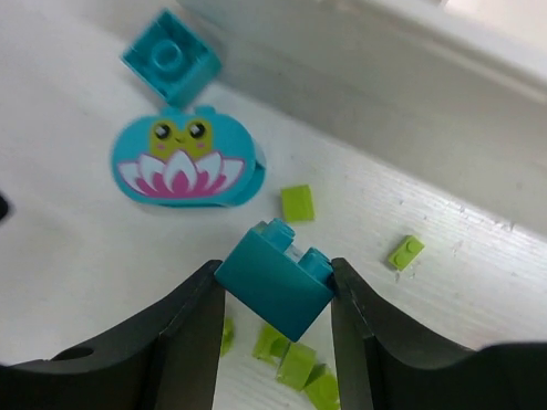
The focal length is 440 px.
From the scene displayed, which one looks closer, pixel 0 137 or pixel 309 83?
pixel 309 83

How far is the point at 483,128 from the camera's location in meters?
0.17

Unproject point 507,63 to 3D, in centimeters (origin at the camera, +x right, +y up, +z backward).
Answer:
(5.9, 3.6, -10.8)

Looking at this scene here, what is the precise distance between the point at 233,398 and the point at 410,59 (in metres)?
0.17

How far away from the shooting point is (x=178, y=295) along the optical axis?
0.357ft

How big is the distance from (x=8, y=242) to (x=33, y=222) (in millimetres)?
17

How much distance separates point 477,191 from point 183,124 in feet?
0.44

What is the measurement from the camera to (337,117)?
207 mm

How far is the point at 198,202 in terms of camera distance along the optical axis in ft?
0.60

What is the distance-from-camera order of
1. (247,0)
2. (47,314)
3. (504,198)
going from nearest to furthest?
(247,0) → (504,198) → (47,314)

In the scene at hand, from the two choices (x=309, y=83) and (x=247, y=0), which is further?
(x=309, y=83)

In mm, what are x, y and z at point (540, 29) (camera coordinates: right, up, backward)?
(121, 80, -192)

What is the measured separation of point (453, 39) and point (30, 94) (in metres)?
0.21

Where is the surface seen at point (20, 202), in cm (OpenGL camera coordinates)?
(-12.9, 0.1, -22.7)

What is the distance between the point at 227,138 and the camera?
0.18m

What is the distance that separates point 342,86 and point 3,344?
0.21 meters

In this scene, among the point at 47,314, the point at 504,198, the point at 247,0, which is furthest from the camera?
the point at 47,314

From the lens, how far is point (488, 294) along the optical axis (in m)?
0.19

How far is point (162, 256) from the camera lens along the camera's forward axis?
0.21 meters

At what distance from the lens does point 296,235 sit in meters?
0.21

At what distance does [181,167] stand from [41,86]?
0.338 ft

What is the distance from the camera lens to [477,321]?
19.2 centimetres
